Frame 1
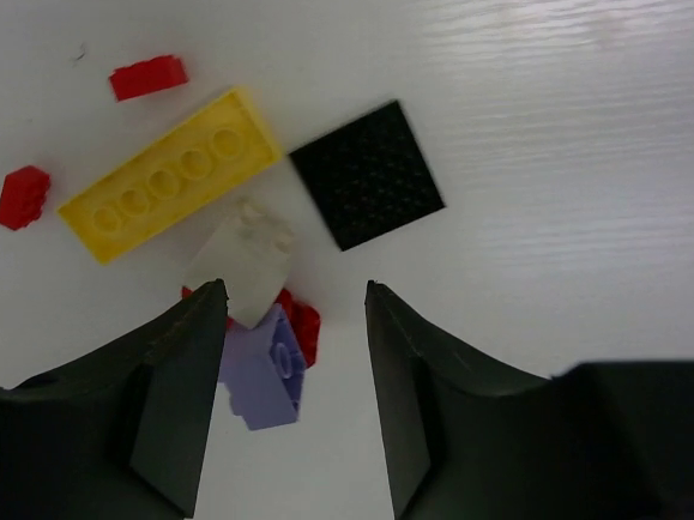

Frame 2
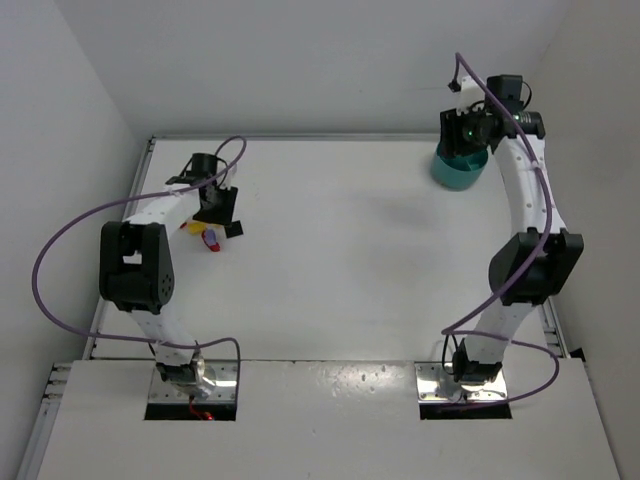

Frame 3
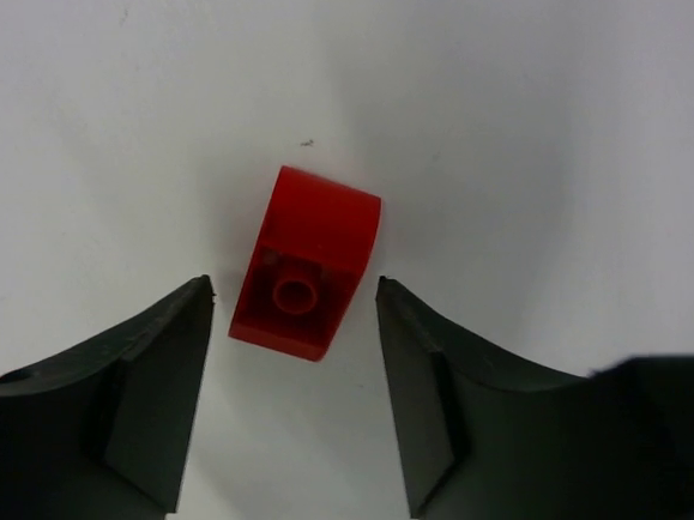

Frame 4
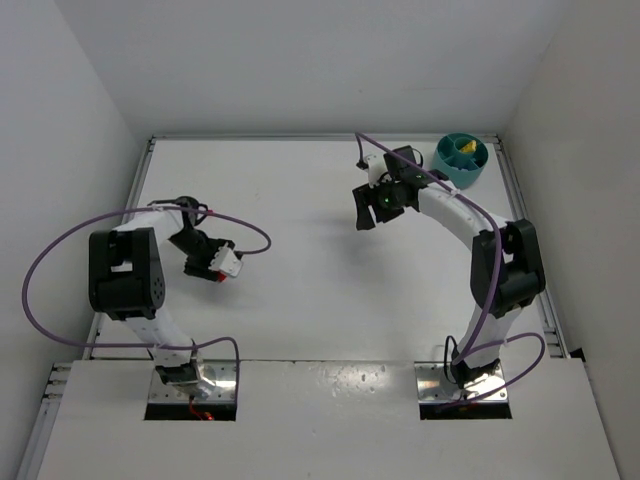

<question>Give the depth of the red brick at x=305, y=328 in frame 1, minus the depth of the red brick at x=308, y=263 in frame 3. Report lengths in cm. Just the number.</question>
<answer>5.4</answer>
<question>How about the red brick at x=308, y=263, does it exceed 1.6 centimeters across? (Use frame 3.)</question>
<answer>yes</answer>
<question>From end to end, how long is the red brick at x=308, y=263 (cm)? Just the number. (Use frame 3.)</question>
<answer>5.9</answer>
